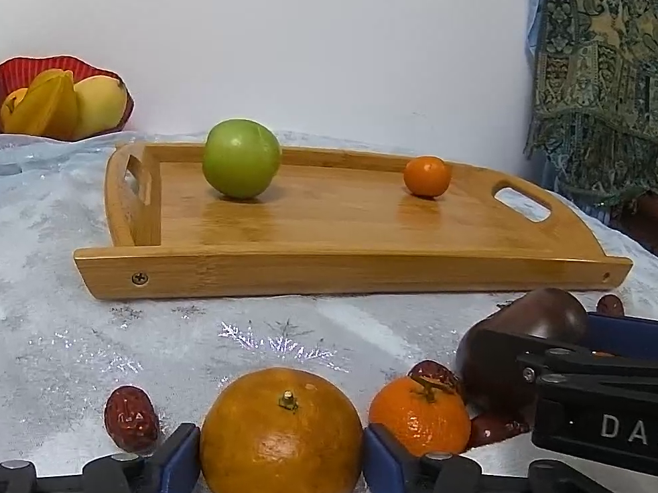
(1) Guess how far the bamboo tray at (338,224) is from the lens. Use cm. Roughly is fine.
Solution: approx. 35 cm
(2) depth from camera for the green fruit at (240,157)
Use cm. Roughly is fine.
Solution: approx. 34 cm
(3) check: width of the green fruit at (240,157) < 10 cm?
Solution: yes
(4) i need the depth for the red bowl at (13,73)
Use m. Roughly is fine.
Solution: approx. 0.56 m
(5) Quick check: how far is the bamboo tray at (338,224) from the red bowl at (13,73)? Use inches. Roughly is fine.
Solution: approx. 21 in
